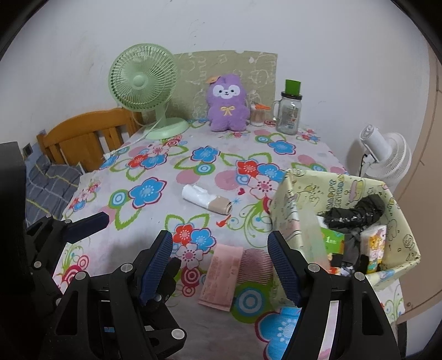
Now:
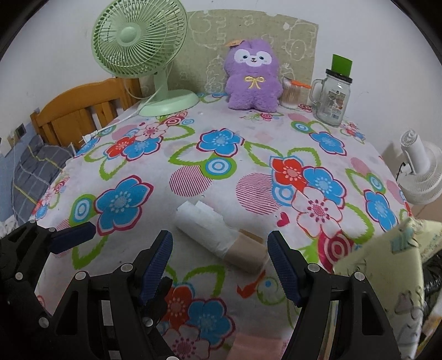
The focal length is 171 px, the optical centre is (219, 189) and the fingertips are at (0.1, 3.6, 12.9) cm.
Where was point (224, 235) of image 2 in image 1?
[208, 197]
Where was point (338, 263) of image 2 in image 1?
[274, 210]
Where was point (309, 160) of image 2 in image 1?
[263, 160]
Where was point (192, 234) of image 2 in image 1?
[191, 200]
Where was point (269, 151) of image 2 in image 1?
[236, 157]
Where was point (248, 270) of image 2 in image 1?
[221, 213]
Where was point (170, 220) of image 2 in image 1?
[179, 195]
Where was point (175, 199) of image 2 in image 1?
[181, 186]
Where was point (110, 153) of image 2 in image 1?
[131, 165]
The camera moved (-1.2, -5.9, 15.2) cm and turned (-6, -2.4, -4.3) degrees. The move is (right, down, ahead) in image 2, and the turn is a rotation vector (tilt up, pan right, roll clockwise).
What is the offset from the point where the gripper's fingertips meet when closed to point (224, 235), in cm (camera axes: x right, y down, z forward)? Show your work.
Same point in image 1: (208, 197)
Lens distortion: small
Corrected for the turn = (208, 197) rotated by (6, 2.4, 4.3) degrees = (215, 179)
Shift in y = 179 - 235 = -56 px
Pixels from centre = 179 - 189 = -10 px
Depth = (focal length * move down - pixels from centre * move ahead) / shift = (171 * (-5.9) - (-10) * 15.2) / (-56) = (-1008.9 - (-152)) / (-56) = -856.9 / (-56) = 15.3 cm
Right of the camera = (x - centre x) * depth / focal length = (224 - 219) * 15.3 / 171 = 0.4 cm
Down from the camera = (y - centre y) * depth / focal length = (235 - 189) * 15.3 / 171 = 4.1 cm
From the fingertips = (right, down, depth) - fingertips = (0.4, 4.1, 15.3) - (0.1, 3.6, 12.9) = (0.3, 0.5, 2.4) cm
Would closing now pinch that exact spot? no
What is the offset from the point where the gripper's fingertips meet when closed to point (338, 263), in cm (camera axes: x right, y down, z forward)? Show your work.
Same point in image 1: (274, 210)
Lens distortion: too large to triangulate
Depth ≈ 11.3 cm
Right of the camera ≈ 10.5 cm
Down from the camera ≈ 6.5 cm
From the fingertips = (right, down, depth) - fingertips = (10.5, 6.5, 11.3) - (0.1, 3.6, 12.9) = (10.4, 2.9, -1.6) cm
Would closing now pinch that exact spot? no
